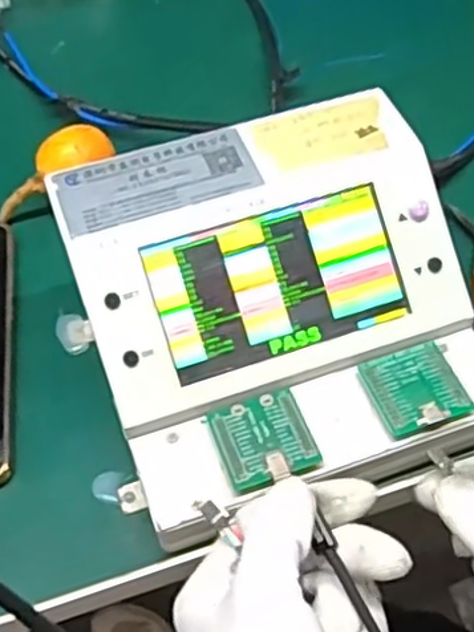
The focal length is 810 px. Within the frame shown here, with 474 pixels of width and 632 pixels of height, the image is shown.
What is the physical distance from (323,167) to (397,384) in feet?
0.342

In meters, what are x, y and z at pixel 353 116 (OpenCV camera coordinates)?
(0.056, -0.094, 0.391)

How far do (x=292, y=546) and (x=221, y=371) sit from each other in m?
0.093

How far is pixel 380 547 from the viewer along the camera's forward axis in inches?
11.84

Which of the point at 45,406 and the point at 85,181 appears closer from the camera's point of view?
the point at 85,181

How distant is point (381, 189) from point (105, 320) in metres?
0.138

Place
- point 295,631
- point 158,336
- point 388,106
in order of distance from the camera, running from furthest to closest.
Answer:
point 388,106 → point 158,336 → point 295,631

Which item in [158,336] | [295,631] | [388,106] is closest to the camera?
[295,631]

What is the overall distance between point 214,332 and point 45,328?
11.3 cm

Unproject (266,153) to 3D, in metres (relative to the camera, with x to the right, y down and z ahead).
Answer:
(0.014, -0.074, 0.379)

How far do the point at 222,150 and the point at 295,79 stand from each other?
0.164 m

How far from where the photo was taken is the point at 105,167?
37.9cm

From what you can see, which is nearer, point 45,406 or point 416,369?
point 416,369

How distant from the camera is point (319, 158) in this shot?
0.378 metres

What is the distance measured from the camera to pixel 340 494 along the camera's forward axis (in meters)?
0.320

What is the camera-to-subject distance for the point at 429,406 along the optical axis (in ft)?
1.144

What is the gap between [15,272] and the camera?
444mm

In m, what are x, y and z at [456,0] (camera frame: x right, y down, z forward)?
(0.156, -0.222, 0.585)

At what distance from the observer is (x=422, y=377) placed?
14.13 inches

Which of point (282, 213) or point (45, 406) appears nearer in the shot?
point (282, 213)

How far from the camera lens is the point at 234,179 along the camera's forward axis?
1.213ft

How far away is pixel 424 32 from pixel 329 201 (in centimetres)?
25.1

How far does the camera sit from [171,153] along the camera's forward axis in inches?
15.04
